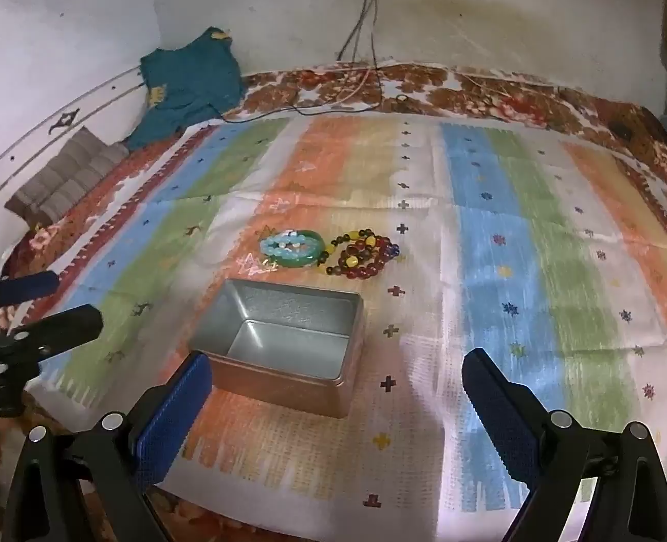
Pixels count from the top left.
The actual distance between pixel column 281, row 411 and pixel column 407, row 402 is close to 11.1 centimetres.
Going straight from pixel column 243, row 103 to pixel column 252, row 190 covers 57.6 centimetres.
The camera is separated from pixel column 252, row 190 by 52.6 centimetres.
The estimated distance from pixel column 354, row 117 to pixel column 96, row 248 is 64.9 centimetres.
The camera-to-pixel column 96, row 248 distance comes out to 46.4 centimetres.
